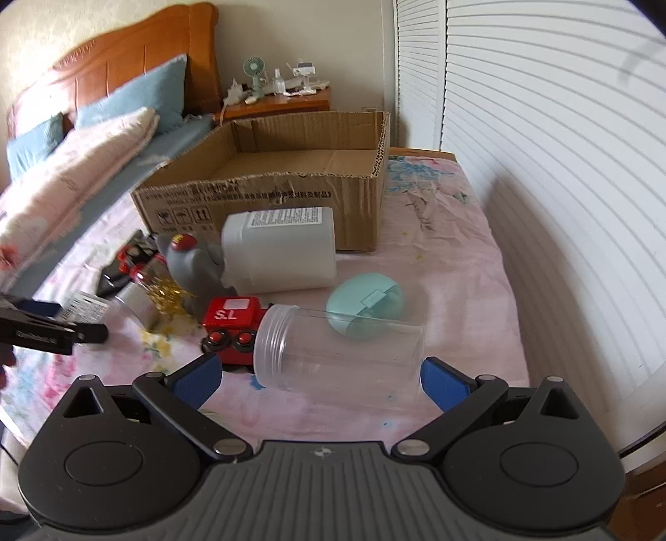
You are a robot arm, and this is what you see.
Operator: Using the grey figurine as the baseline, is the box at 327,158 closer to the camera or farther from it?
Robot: farther
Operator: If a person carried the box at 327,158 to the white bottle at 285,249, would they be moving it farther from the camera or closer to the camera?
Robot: closer
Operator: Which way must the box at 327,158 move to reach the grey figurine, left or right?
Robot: left
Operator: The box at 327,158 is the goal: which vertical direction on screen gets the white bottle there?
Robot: up
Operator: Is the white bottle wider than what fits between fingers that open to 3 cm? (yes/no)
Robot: yes
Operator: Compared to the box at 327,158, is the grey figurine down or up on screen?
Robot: down
